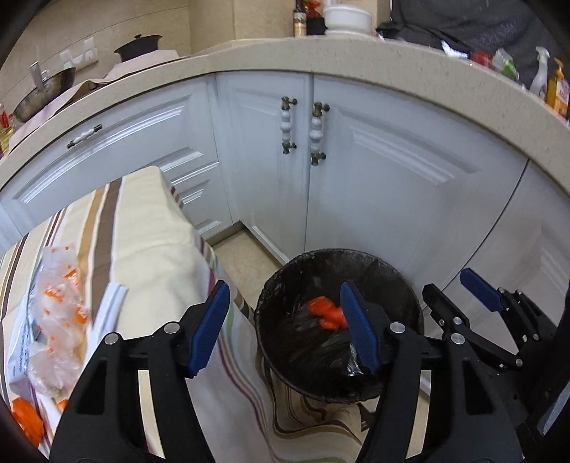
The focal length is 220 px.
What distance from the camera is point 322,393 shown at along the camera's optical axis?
23.4cm

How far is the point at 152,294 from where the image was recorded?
5.86 inches

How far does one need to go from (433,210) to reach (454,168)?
0.072m

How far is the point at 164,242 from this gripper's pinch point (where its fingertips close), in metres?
0.135

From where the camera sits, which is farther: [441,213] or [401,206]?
[401,206]

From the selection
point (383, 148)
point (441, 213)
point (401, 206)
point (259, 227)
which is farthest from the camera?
point (259, 227)

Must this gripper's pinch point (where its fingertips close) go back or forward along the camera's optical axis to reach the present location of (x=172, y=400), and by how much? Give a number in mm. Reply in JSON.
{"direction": "back", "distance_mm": 87}

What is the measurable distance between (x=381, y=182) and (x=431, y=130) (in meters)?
0.122

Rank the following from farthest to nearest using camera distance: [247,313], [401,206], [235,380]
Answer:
[247,313] > [401,206] > [235,380]

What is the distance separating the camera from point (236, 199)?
2.850ft

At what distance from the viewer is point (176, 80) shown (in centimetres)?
44.4

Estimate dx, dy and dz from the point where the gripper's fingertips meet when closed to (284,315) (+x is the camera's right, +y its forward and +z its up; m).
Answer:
(-0.002, 0.256, -0.122)

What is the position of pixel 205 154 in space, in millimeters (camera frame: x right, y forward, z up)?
(-269, 671, 255)

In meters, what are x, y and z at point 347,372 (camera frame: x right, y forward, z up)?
(0.106, 0.308, -0.243)

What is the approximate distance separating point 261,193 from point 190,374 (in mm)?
618

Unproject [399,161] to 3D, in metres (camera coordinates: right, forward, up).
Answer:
(0.159, 0.268, 0.096)

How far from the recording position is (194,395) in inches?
3.89

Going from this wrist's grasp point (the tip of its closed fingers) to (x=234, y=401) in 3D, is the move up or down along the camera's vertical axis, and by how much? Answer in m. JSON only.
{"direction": "down", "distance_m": 0.086}

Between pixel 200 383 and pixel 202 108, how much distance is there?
686 mm

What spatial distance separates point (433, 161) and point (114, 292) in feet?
1.218

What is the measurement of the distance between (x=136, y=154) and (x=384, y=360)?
27.39 inches

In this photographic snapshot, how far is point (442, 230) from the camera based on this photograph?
25.8 centimetres

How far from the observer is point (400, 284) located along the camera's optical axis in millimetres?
344

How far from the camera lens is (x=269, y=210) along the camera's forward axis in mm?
675

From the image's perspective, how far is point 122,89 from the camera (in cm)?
35.3

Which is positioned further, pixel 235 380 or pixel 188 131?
pixel 188 131
